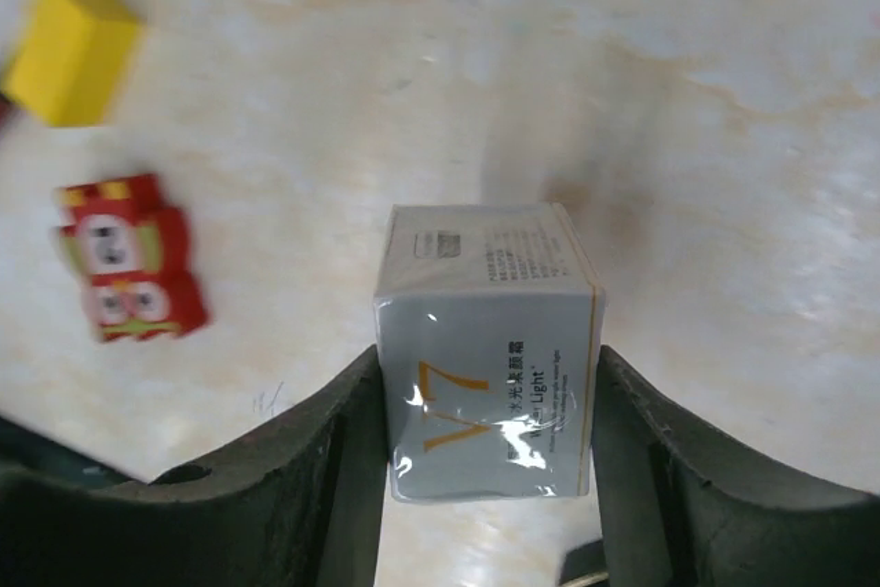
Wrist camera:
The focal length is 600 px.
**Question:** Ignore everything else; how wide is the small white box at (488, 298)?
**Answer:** I'd put it at 1.8 inches.

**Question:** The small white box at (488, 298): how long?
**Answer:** Approximately 3.0 inches.

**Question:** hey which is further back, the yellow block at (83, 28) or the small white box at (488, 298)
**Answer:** The yellow block sits farther back.

